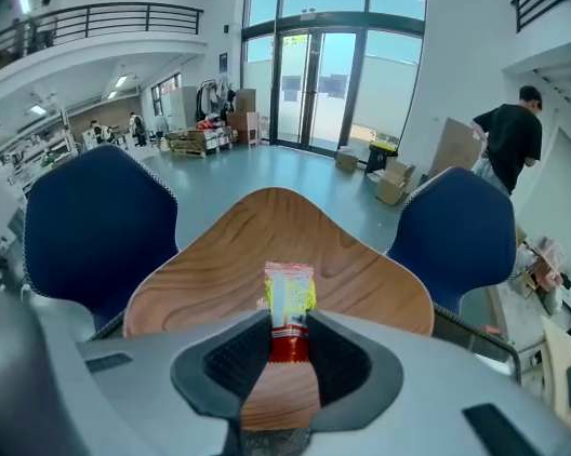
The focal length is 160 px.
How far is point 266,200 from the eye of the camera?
222 mm

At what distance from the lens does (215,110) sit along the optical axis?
311.8cm

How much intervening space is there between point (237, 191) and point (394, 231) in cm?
183.7

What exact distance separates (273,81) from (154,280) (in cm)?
408.1

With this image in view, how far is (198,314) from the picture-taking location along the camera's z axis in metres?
0.14

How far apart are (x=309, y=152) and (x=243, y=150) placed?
4.435ft

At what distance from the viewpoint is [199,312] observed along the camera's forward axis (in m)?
0.14

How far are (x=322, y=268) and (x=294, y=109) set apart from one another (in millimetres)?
3736

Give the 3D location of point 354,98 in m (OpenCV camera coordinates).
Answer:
(1.190, -2.284, 2.312)

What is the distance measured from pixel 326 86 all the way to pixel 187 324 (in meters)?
3.68

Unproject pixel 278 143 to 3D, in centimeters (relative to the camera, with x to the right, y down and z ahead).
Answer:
(-16.6, -194.7, 351.0)

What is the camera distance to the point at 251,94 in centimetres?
293.7

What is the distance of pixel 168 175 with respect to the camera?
226.5 cm

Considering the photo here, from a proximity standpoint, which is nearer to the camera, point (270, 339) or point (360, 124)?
point (270, 339)

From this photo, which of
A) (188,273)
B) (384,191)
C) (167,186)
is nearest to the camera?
(188,273)

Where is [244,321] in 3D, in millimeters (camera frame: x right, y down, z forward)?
(-22, 51, 80)

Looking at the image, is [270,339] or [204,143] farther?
[204,143]

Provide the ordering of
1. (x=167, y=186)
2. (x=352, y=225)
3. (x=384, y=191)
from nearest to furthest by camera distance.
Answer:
1. (x=167, y=186)
2. (x=352, y=225)
3. (x=384, y=191)

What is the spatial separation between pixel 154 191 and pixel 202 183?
1943mm

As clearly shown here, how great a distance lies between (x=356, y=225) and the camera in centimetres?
157.4

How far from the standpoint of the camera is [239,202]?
21.0cm

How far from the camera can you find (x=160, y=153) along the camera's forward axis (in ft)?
10.19

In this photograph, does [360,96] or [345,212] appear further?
[360,96]
